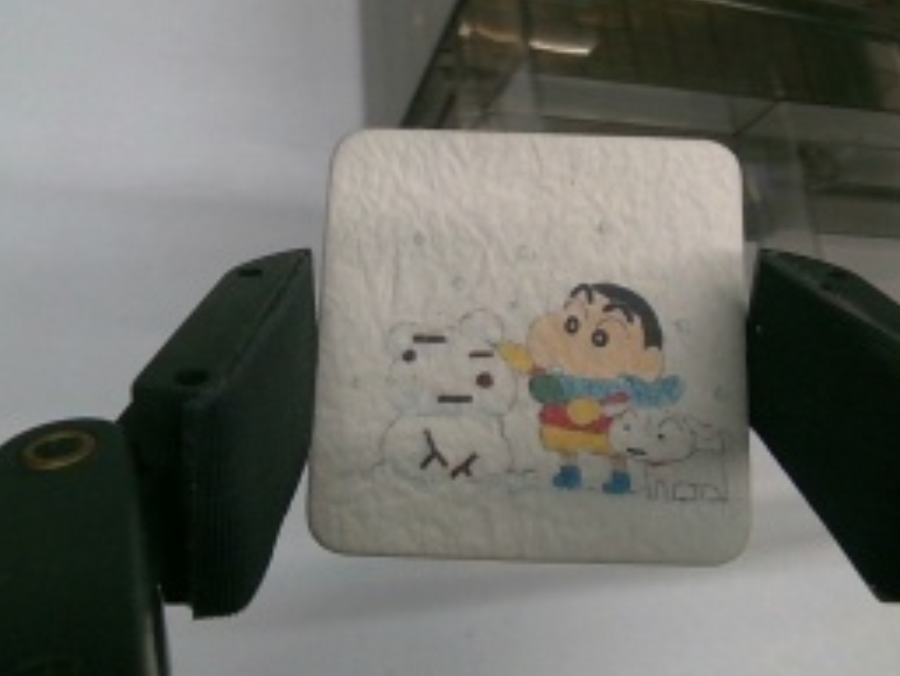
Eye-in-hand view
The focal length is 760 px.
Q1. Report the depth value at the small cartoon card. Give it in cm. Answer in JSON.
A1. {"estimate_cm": 8.9}

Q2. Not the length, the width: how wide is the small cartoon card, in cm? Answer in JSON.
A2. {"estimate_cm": 5.1}

